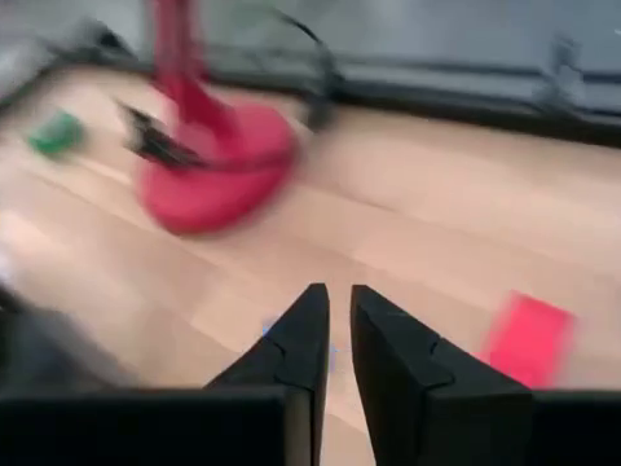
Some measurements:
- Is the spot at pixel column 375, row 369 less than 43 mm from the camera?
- nope
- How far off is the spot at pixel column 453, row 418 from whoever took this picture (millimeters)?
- 53 mm
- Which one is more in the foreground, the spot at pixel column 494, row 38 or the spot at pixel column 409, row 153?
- the spot at pixel column 409, row 153
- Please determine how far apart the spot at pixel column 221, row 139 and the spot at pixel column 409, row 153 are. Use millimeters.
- 159 mm
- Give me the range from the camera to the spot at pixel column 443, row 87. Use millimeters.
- 356 mm
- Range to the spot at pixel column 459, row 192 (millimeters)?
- 300 mm
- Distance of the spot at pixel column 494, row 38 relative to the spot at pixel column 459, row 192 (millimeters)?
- 188 mm
